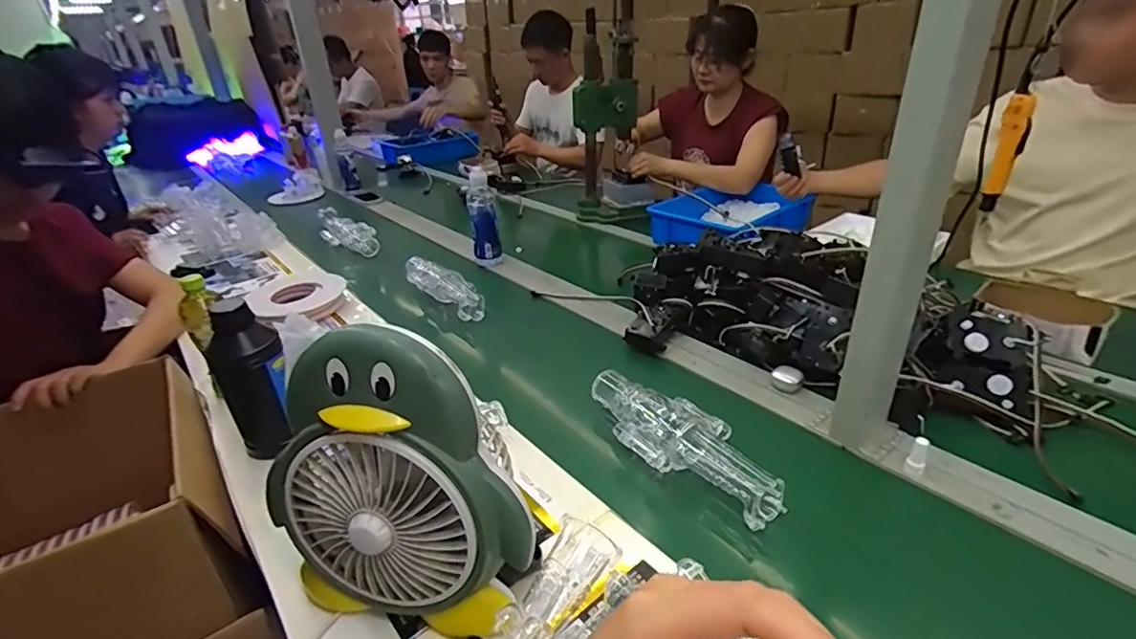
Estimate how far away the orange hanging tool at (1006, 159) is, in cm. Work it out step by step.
Opposite edges: (1025, 92), (988, 211)
True span across the view ≈ 21.7 cm
Span in the image = √((1025 - 988)² + (211 - 92)²) = 125 px
Focal length ≈ 540 px
Distance from the camera = focal length · true span / span in the image = 540 · 21.7 / 125 = 93.7 cm
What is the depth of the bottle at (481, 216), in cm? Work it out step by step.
Opposite edges: (476, 165), (489, 266)
True span across the view ≈ 24.2 cm
Span in the image = √((489 - 476)² + (266 - 165)²) = 102 px
Distance from the camera = focal length · true span / span in the image = 540 · 24.2 / 102 = 128.1 cm
